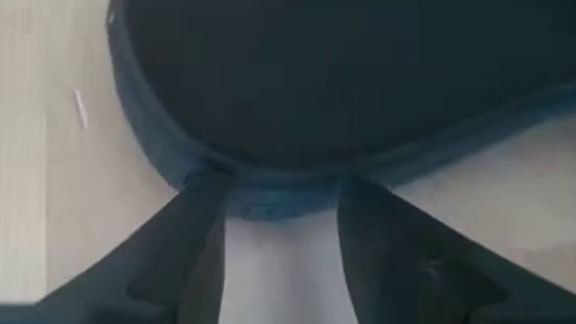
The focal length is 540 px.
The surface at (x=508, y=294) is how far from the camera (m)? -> It's about 0.06 metres away.
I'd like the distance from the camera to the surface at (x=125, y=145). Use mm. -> Approximately 131 millimetres.
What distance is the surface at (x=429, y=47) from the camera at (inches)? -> The surface at (x=429, y=47) sits about 5 inches away.
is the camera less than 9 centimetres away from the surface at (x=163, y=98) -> No
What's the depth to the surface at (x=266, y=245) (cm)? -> It's roughly 13 centimetres from the lens.
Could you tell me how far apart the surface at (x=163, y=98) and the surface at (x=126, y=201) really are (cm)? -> ~3 centimetres
